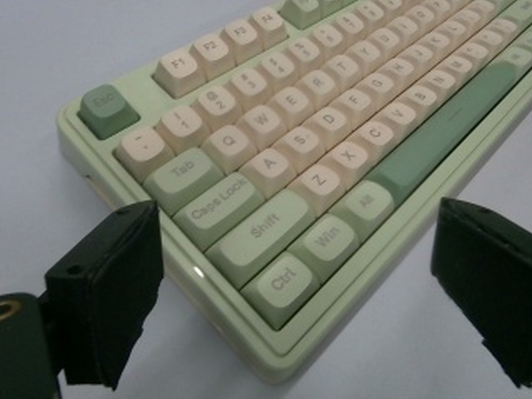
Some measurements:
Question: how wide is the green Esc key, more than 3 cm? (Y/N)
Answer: N

